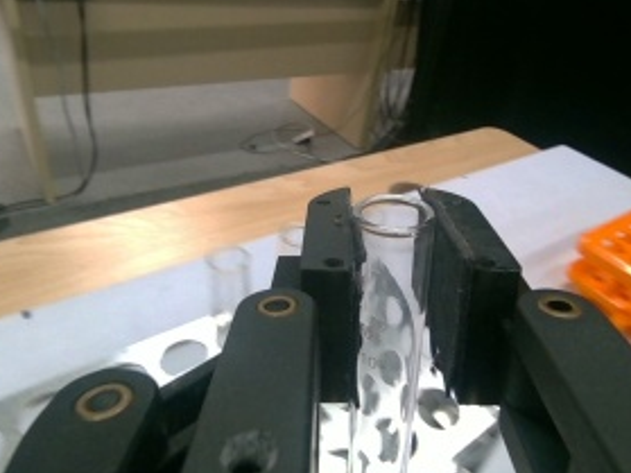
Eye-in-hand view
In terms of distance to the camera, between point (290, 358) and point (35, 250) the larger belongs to point (35, 250).
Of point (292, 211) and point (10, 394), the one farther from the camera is point (292, 211).
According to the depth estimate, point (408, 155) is 57.0 cm from the camera.
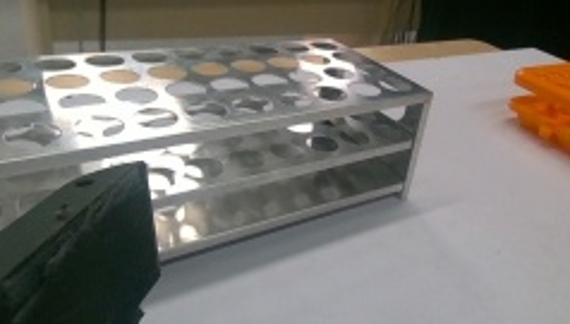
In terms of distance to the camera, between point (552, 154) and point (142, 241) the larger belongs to point (552, 154).
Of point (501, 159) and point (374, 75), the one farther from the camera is point (501, 159).
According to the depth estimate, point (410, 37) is 196.5 cm from the camera.
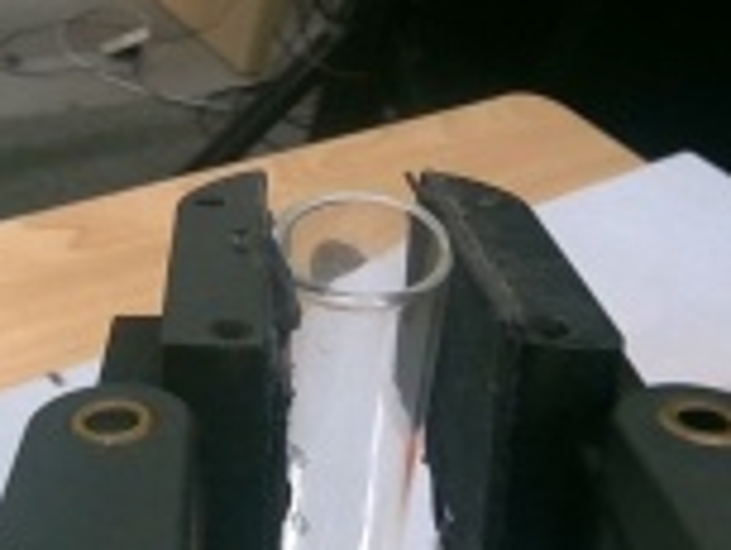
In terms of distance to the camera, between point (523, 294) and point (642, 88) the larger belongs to point (642, 88).
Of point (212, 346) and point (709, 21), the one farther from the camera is point (709, 21).
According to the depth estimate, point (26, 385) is 32.6 cm from the camera.
